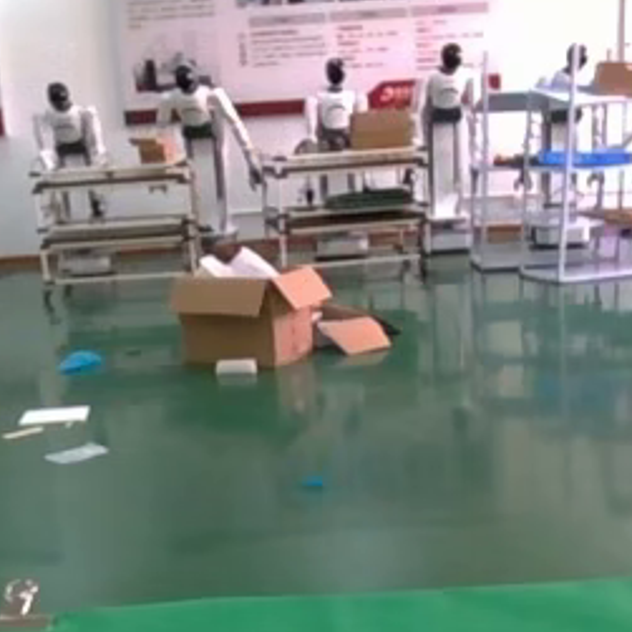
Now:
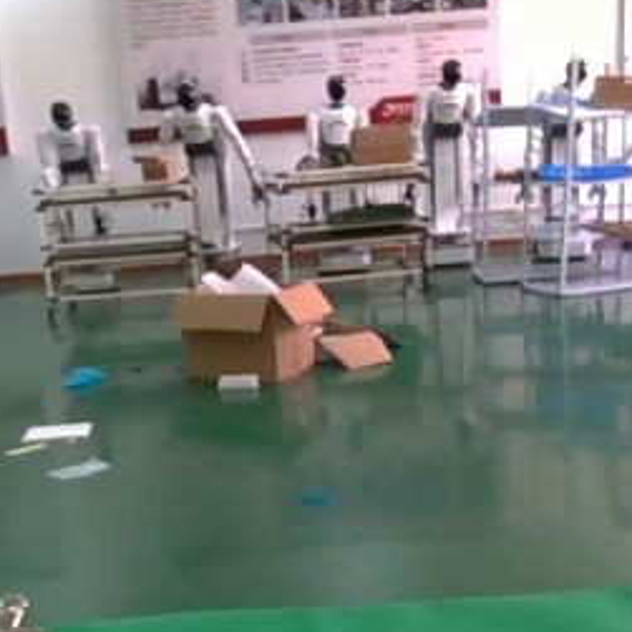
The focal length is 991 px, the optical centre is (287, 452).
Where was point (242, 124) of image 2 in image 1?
[240, 107]
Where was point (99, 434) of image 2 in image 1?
[96, 418]
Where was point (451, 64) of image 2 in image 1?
[451, 48]
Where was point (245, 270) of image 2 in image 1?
[243, 254]
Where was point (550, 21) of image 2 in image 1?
[550, 5]
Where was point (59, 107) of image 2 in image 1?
[56, 87]
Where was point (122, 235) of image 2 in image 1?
[118, 218]
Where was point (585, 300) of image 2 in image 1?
[583, 287]
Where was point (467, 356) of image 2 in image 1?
[464, 342]
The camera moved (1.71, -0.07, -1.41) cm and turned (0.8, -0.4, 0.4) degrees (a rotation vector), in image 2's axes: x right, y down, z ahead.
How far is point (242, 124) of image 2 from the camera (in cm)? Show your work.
Match in image 1: (240, 107)
Lens distortion: small
Corrected for the turn = (240, 107) rotated by (-0.8, 0.4, -0.4) degrees = (245, 123)
Parallax in x = 245 - 242 = 3 px, too small to triangulate
Estimated depth ≈ 643.9 cm
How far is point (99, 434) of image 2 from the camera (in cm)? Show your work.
Match in image 1: (96, 418)
Lens distortion: small
Corrected for the turn = (96, 418) rotated by (-0.8, 0.4, -0.4) degrees = (103, 433)
Parallax in x = 103 - 99 = 4 px, too small to triangulate
Estimated depth ≈ 397.2 cm
